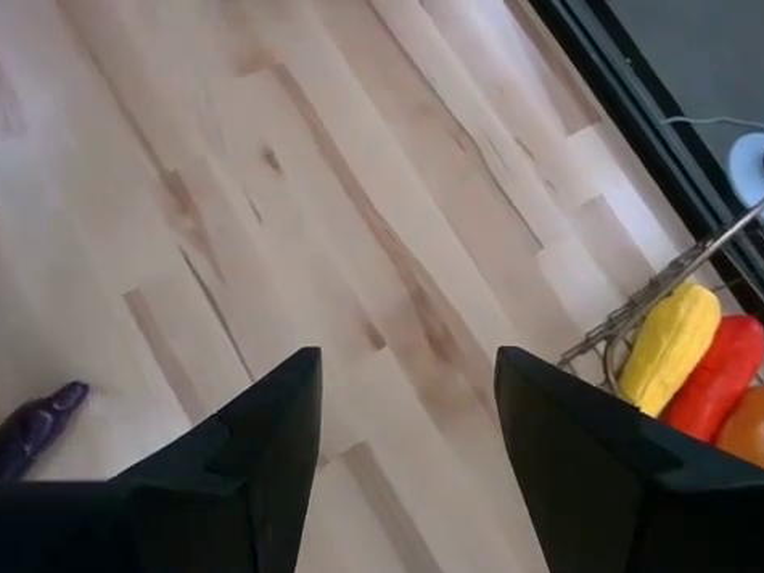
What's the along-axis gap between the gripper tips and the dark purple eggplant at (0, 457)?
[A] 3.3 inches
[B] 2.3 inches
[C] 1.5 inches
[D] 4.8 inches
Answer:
[D] 4.8 inches
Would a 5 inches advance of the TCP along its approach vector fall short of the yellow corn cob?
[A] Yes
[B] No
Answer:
[A] Yes
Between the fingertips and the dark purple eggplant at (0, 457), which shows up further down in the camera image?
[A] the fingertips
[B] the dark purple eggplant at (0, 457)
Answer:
[B] the dark purple eggplant at (0, 457)
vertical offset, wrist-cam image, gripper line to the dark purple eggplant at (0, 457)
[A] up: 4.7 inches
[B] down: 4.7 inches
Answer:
[B] down: 4.7 inches
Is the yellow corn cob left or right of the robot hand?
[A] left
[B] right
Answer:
[B] right
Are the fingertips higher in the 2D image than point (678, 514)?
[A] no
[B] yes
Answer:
[B] yes
